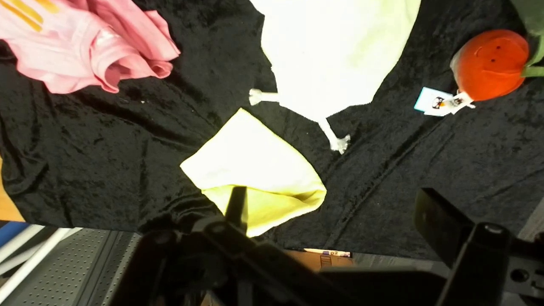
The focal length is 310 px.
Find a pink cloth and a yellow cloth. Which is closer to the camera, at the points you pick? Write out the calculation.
Pink cloth: at (91, 41), depth ≈ 34.7 cm
Yellow cloth: at (246, 157), depth ≈ 49.5 cm
Comparison: 34.7 < 49.5
Closer to the camera: pink cloth
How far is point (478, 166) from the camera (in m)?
0.491
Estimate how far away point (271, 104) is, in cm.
45.8
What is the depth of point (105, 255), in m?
1.125
